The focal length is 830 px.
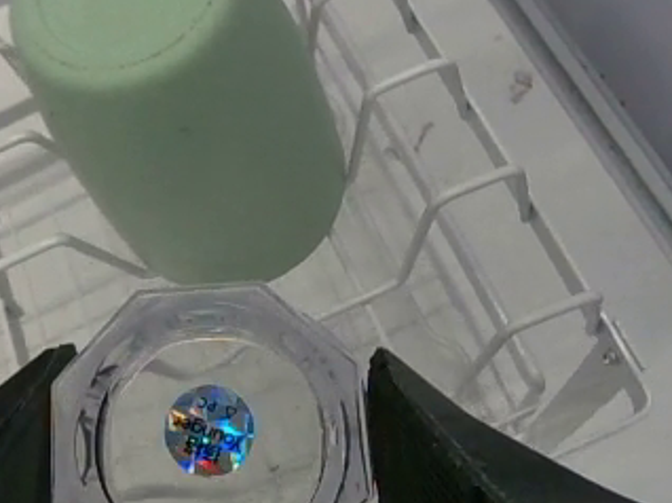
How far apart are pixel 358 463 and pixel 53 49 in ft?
0.341

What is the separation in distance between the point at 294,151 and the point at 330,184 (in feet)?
0.100

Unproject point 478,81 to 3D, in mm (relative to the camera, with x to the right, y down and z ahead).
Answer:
(88, -106, 534)

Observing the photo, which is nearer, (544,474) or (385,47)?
(544,474)

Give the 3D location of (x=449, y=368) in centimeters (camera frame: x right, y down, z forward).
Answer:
(6.1, 6.4, 46.9)

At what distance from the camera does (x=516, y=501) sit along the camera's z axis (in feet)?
0.260

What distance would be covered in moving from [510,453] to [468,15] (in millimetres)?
494

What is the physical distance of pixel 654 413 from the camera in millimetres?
452

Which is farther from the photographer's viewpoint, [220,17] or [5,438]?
[220,17]

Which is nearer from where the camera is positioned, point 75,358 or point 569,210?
point 75,358

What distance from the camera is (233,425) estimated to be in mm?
127

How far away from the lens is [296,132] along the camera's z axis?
8.09 inches

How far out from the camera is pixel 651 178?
1.693 feet

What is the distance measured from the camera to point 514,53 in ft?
1.769

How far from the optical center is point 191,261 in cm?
22.6

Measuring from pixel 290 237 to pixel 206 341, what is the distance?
0.105 metres

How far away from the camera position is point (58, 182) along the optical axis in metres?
0.538

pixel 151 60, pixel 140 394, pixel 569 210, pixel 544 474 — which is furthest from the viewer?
pixel 569 210

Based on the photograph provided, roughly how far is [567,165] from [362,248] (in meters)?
0.129

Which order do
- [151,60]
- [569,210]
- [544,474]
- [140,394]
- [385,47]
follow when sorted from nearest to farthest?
[544,474], [140,394], [151,60], [569,210], [385,47]

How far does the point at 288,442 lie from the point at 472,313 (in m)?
0.360

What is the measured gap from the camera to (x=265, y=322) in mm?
131

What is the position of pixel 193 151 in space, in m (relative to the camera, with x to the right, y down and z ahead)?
(-0.032, -0.023, 0.185)
